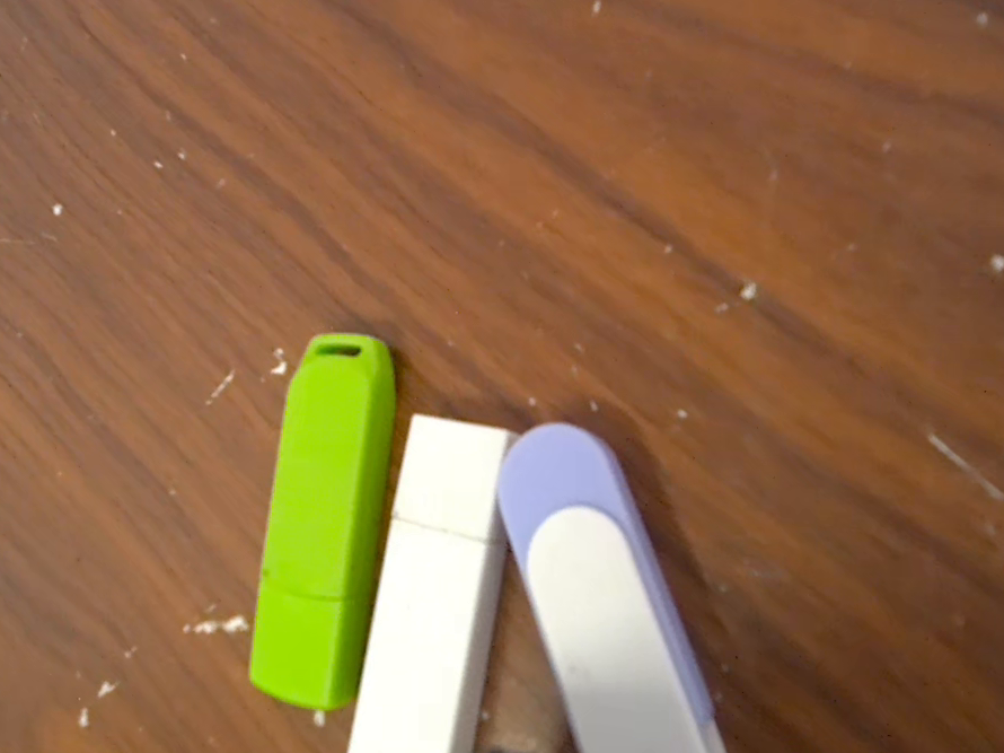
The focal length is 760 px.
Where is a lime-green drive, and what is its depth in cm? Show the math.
Location: (340, 405)
Opposite edges: (269, 513), (380, 528)
Size in pixels = sqrt((380 - 269)^2 + (528 - 513)^2) = 112 px
Real size ≈ 2.0 cm
Distance from the camera = focal length * real size / size in pixels = 760 * 2.0 / 112 = 13.6 cm
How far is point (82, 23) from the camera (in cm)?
20.1
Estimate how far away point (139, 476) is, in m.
0.159
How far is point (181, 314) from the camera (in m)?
0.161
